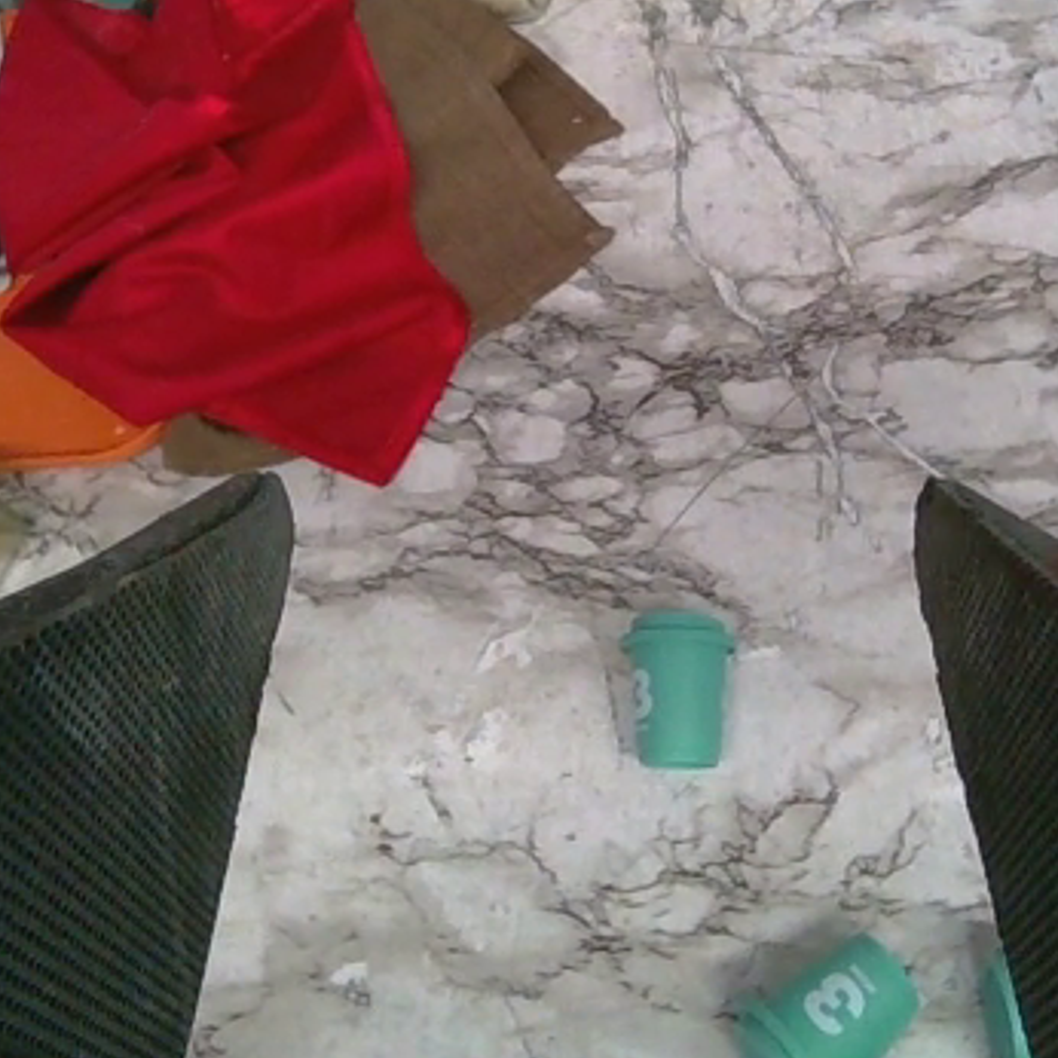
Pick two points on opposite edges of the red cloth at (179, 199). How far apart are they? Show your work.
Actual span ≈ 18.0 cm
Edges: (5, 242), (403, 144)
Span in the image = √((403 - 5)² + (242 - 144)²) = 410 px
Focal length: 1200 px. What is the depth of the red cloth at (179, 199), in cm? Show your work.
Depth = focal length × actual span / span in the image = 1200 × 18.0 / 410 = 52.7 cm
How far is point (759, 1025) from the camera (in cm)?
30.0
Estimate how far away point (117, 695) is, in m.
0.10
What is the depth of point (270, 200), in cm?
48.0
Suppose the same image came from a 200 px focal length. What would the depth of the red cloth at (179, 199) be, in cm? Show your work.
Depth = focal length × actual span / span in the image = 200 × 18.0 / 410 = 8.8 cm
